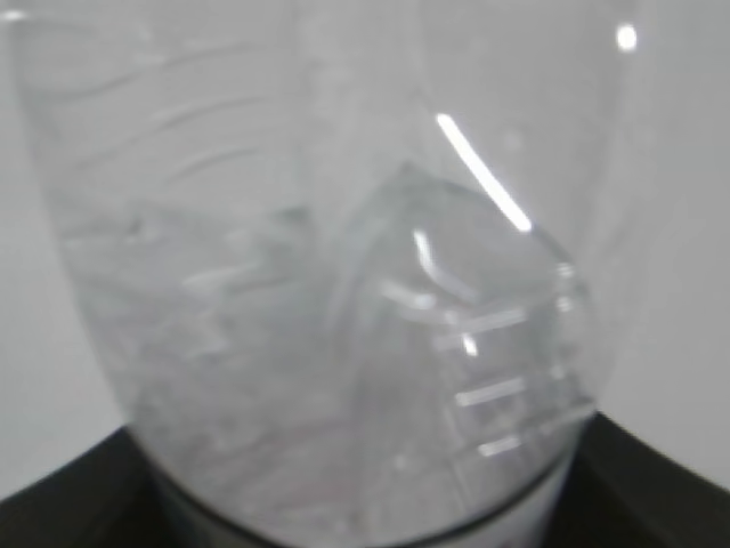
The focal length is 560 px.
Tell me how far into the scene the point at <10, 75> sits, measured from the camera.
A: 18 inches B: 11 inches C: 5 inches D: 7 inches
Answer: B: 11 inches
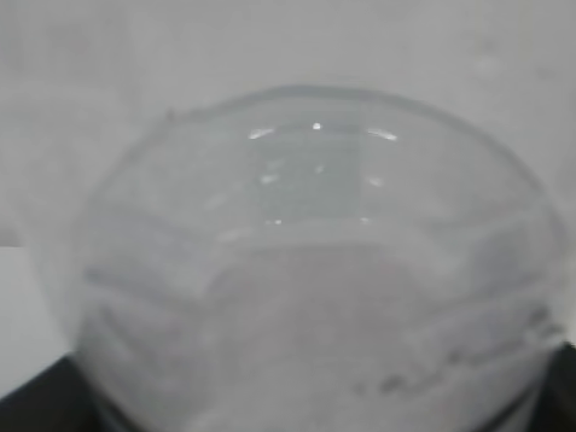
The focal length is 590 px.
Tell me how far into the scene the point at <131, 62> sits, measured from the camera.
A: 3 inches B: 1 inch C: 13 inches D: 6 inches
Answer: C: 13 inches
